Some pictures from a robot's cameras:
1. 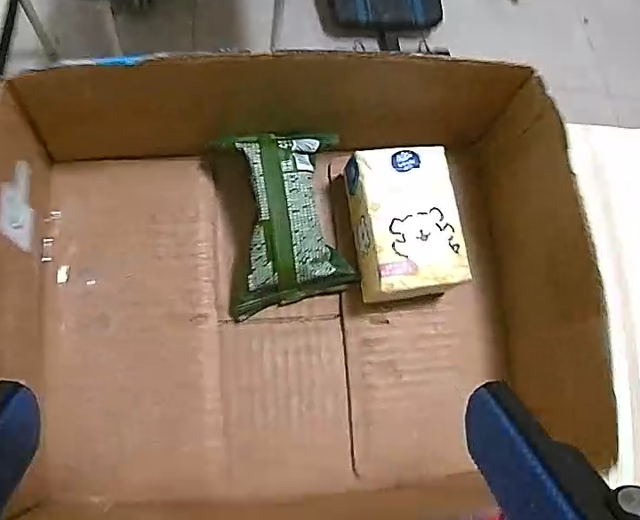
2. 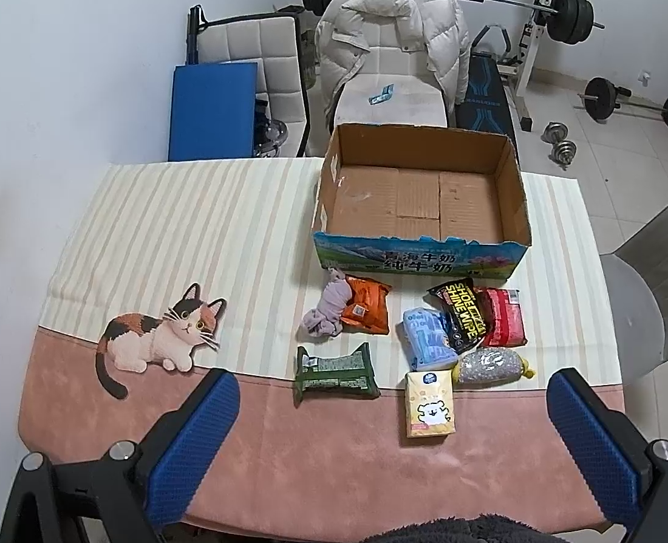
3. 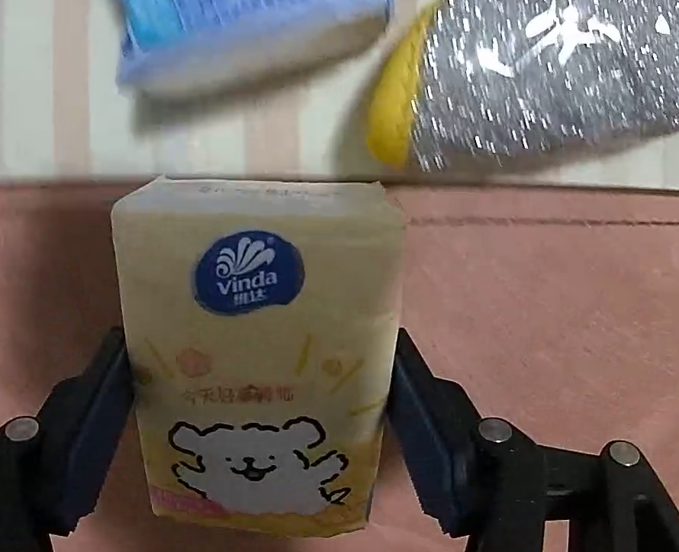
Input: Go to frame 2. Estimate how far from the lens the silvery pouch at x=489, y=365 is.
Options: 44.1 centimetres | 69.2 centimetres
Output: 44.1 centimetres
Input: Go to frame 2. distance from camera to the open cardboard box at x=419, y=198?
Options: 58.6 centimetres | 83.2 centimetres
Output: 58.6 centimetres
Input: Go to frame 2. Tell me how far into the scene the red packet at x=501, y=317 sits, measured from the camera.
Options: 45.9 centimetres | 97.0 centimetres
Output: 45.9 centimetres
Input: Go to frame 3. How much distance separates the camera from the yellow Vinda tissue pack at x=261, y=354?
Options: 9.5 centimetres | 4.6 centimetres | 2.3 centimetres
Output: 9.5 centimetres
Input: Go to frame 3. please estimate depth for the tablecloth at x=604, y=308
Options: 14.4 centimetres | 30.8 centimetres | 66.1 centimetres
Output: 14.4 centimetres
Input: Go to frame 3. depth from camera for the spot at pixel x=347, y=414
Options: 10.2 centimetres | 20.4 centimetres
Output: 10.2 centimetres
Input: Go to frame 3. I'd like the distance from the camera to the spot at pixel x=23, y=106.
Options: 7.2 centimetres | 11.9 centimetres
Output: 11.9 centimetres
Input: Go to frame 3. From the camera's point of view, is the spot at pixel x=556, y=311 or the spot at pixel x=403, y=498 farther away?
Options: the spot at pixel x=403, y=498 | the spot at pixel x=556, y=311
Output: the spot at pixel x=403, y=498
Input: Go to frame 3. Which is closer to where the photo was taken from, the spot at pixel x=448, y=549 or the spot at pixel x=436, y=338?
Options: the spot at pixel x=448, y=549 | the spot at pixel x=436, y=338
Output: the spot at pixel x=436, y=338
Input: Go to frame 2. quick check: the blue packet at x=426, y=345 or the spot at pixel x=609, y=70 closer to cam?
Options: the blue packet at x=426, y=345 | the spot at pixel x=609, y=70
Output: the blue packet at x=426, y=345
